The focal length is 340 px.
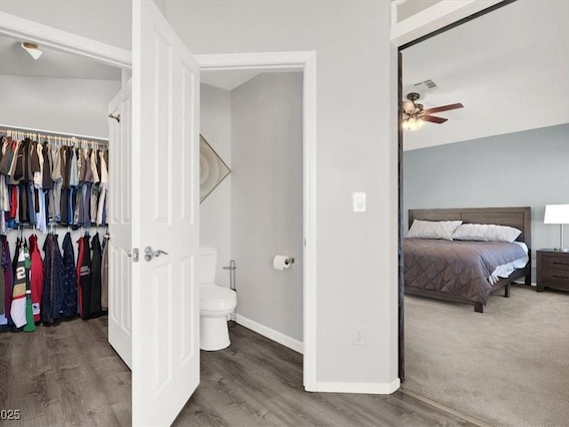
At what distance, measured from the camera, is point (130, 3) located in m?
2.09

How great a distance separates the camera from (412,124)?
3.13 metres

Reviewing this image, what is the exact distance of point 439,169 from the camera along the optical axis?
9.96 feet

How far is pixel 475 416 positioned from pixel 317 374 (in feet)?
2.91

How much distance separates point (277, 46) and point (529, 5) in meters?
1.44

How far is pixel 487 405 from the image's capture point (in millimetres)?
1941

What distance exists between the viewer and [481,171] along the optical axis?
2.80 m

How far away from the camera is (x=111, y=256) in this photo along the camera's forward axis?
2.81 m

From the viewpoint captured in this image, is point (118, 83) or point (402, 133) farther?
point (118, 83)

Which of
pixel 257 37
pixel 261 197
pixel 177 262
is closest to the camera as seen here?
pixel 177 262

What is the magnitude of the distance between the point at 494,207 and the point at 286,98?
6.27 feet

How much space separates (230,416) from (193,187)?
134cm

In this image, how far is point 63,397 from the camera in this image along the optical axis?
2075mm

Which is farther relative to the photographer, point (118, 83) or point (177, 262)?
point (118, 83)

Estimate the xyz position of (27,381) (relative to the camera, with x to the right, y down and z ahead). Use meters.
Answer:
(-1.72, 1.13, 2.27)

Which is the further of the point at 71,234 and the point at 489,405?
the point at 71,234

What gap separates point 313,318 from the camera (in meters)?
2.17

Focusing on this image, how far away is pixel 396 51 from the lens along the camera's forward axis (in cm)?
215

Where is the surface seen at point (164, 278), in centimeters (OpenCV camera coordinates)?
(-61, 33, 172)

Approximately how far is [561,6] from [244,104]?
246 cm

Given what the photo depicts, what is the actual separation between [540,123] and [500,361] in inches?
66.2

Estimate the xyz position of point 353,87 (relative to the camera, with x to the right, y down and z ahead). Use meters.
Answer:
(0.43, -0.79, 2.13)

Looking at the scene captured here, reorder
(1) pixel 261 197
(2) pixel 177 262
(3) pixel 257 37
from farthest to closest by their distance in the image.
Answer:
(1) pixel 261 197
(3) pixel 257 37
(2) pixel 177 262
